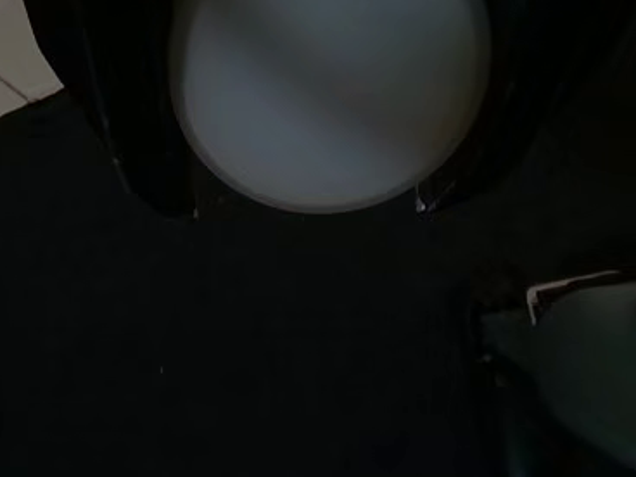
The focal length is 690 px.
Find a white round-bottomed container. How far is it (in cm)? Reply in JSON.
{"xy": [327, 52], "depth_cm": 7.5}
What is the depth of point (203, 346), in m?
0.574
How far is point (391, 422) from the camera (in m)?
0.530
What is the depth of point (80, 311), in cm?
60.5
